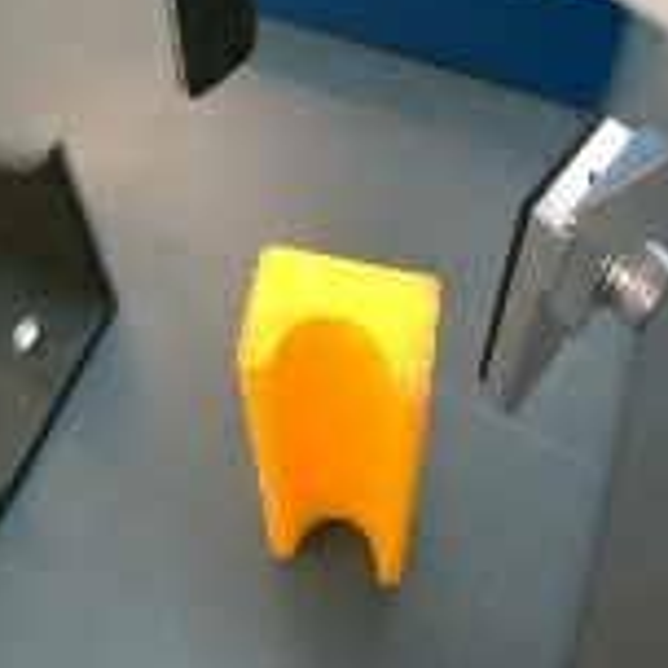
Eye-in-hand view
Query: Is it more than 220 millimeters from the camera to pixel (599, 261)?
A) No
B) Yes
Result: A
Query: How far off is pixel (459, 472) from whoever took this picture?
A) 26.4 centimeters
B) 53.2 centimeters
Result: A
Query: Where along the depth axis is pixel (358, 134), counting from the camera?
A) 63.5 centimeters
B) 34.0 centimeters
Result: B
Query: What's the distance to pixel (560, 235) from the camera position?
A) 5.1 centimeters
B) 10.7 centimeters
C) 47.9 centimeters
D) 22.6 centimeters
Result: B
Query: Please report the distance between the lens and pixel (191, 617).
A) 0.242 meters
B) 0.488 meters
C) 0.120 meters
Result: A
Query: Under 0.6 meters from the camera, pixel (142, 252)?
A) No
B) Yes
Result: B
